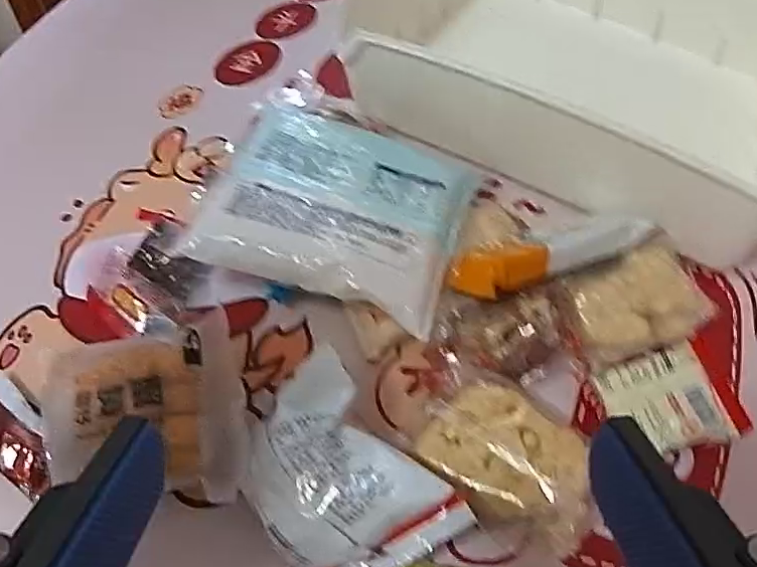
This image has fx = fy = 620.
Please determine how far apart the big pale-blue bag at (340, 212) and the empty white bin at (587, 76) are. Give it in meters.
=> About 0.26 meters.
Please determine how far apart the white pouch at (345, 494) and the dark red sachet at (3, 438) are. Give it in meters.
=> About 0.21 meters.
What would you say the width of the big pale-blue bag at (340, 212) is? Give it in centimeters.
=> About 14 centimeters.
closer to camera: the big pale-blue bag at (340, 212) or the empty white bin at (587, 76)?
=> The big pale-blue bag.
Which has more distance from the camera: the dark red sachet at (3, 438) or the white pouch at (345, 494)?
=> The dark red sachet.
